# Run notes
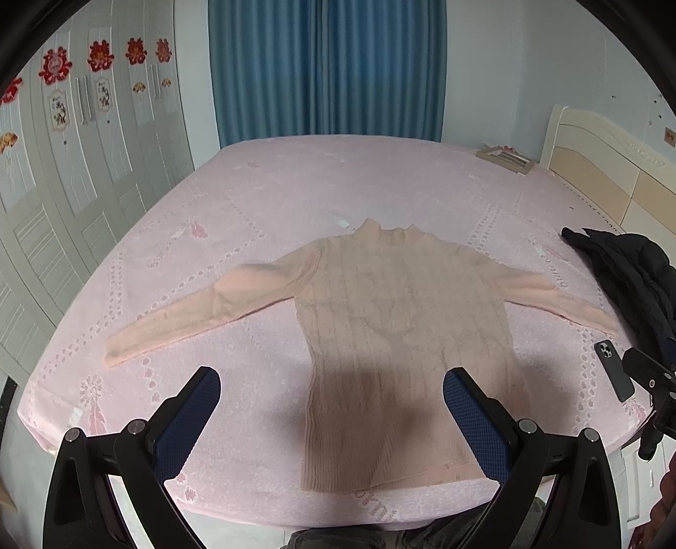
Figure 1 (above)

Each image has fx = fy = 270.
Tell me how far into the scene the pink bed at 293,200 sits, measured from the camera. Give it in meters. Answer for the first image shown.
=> The camera is 0.743 m from the pink bed at 293,200.
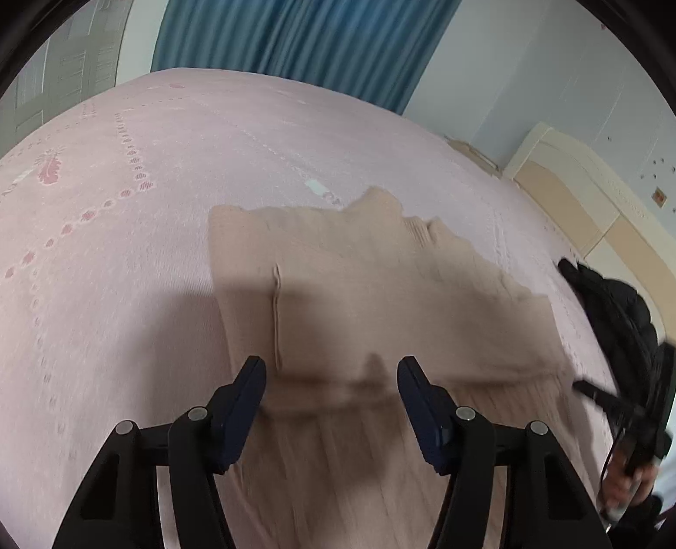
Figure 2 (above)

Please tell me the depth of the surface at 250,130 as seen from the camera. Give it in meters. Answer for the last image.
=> Around 0.412 m.
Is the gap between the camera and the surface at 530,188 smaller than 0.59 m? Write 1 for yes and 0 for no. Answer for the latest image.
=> 0
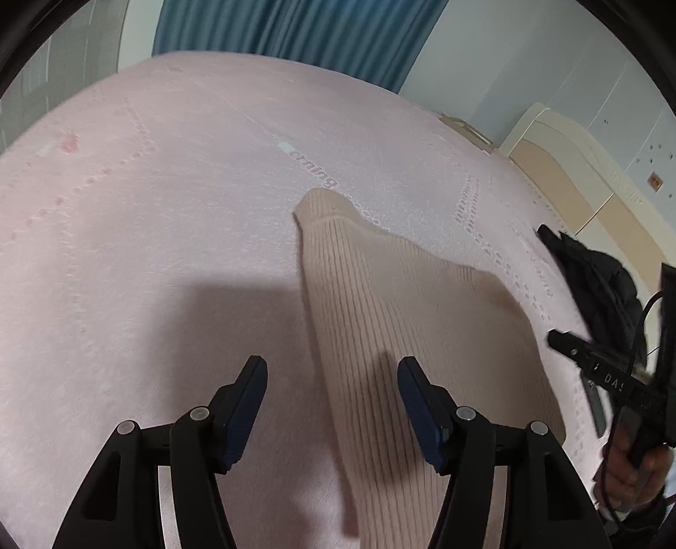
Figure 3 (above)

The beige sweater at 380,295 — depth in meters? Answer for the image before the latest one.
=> That's 0.210 m.
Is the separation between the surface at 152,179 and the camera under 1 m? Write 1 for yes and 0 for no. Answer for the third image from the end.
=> 0
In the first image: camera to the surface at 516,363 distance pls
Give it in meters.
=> Looks like 0.330 m.
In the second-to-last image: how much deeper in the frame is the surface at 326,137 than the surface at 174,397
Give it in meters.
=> My estimate is 0.380 m.
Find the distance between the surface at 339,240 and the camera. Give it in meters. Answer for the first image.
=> Estimated at 0.564 m.
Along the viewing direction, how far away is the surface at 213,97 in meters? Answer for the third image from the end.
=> Close to 1.687 m.
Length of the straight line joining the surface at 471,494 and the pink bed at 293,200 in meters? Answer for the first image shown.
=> I get 0.765 m.
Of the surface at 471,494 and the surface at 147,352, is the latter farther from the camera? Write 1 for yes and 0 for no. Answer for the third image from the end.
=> 1
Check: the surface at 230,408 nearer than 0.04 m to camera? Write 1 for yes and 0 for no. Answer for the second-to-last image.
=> 0
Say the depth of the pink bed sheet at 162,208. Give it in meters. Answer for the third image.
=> About 0.213 m.
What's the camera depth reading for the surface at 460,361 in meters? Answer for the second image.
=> Around 0.198 m.
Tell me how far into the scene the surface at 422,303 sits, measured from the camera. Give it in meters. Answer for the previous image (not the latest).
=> Its depth is about 0.224 m.
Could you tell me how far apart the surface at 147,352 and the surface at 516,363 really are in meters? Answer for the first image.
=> 0.592 m or so.
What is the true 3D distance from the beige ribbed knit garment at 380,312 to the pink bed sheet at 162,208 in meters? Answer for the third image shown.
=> Somewhere around 0.219 m.
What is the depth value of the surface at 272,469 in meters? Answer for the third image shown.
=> I'd estimate 0.121 m.
